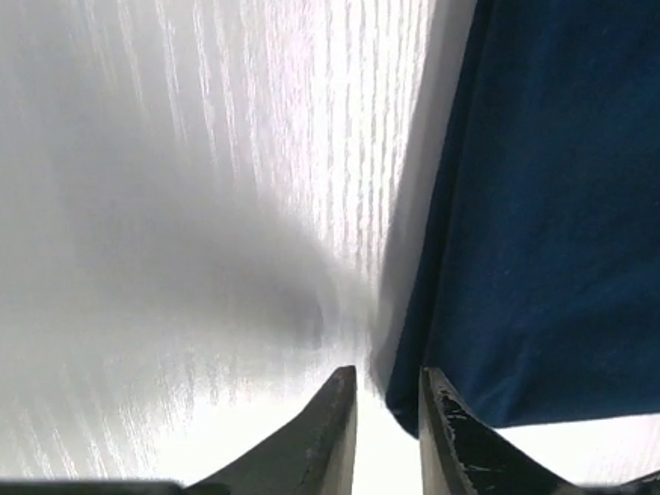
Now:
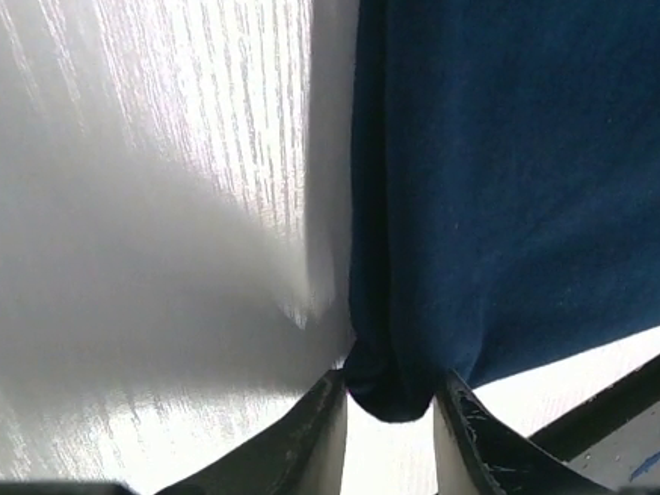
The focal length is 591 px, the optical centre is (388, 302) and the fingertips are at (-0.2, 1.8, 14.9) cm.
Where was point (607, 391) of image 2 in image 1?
out of view
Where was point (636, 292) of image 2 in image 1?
out of view
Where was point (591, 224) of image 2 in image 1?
[635, 295]
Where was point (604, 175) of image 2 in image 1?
[650, 252]
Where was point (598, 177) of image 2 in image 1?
[644, 252]
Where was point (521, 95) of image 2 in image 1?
[578, 174]
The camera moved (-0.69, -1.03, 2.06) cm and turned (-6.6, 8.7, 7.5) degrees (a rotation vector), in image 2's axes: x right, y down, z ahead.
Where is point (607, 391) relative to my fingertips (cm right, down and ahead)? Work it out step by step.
In image 1: out of view, so can't triangulate
Depth by eye ≈ 28.8 cm
Right of the camera = (x - centre x) · depth / focal length = (607 - 388) · 28.8 / 591 = 10.7 cm
Down from the camera = (y - centre y) · depth / focal length = (391 - 302) · 28.8 / 591 = 4.3 cm
Offset = (right, down, depth) - fingertips = (10.7, 4.3, 28.8) - (-0.2, 1.8, 14.9) = (10.9, 2.5, 13.9) cm
Would the fingertips close on that exact spot? no
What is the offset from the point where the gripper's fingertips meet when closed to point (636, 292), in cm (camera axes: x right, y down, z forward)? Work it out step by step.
In image 1: out of view, so can't triangulate
Depth by eye ≈ 19.6 cm
Right of the camera = (x - centre x) · depth / focal length = (636 - 388) · 19.6 / 591 = 8.2 cm
Down from the camera = (y - centre y) · depth / focal length = (292 - 302) · 19.6 / 591 = -0.3 cm
Offset = (right, down, depth) - fingertips = (8.2, -0.3, 19.6) - (-0.2, 1.8, 14.9) = (8.4, -2.1, 4.7) cm
Would the fingertips close on that exact spot? no
